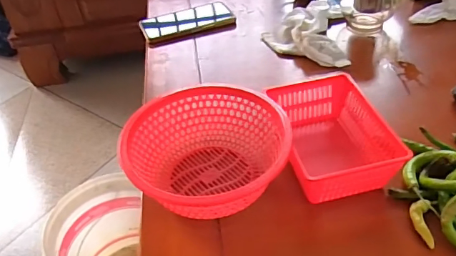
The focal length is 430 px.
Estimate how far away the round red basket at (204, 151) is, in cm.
47.6
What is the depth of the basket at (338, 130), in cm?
50.2
